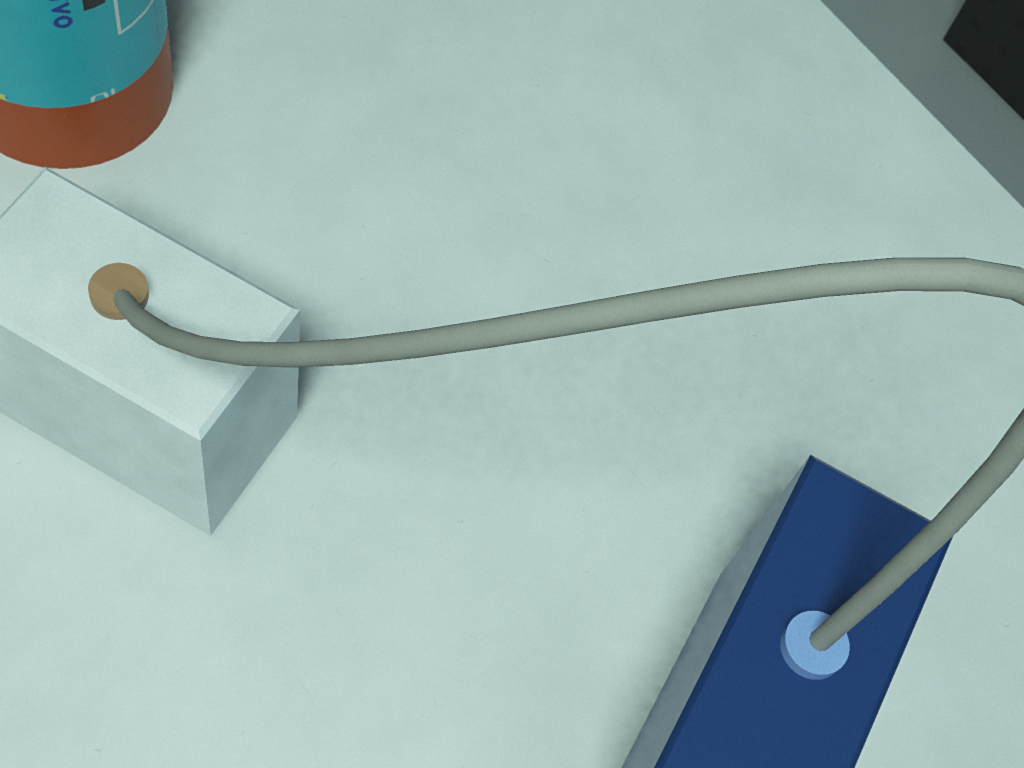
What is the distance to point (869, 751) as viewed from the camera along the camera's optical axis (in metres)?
0.536

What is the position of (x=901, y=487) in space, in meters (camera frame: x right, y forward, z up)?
(0.156, 0.589, -0.041)

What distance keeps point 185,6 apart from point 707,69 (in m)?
0.237

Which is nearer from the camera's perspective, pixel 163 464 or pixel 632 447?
pixel 163 464

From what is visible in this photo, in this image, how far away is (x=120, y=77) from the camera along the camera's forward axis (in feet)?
1.871

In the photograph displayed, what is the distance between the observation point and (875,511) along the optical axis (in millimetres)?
455

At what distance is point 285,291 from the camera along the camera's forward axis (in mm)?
591

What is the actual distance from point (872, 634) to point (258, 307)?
22.2cm

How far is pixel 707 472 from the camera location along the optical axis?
0.580 meters

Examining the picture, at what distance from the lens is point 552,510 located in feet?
1.845

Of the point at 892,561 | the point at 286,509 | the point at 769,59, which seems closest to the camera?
the point at 892,561

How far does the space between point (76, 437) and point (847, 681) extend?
0.280 m

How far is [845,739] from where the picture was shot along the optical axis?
41.9 centimetres

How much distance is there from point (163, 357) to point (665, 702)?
0.200m

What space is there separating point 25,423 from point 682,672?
0.839ft

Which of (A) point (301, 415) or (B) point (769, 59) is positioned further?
(B) point (769, 59)

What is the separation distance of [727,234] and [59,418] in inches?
11.36

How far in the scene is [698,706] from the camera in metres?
0.418

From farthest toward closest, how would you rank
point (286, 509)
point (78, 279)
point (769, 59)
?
1. point (769, 59)
2. point (286, 509)
3. point (78, 279)

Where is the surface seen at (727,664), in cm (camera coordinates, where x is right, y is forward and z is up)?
(6.2, 42.5, -8.1)

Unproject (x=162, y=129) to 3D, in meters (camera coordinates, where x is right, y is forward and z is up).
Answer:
(-0.147, 0.619, 0.107)

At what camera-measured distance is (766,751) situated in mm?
414

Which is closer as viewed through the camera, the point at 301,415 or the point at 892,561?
the point at 892,561
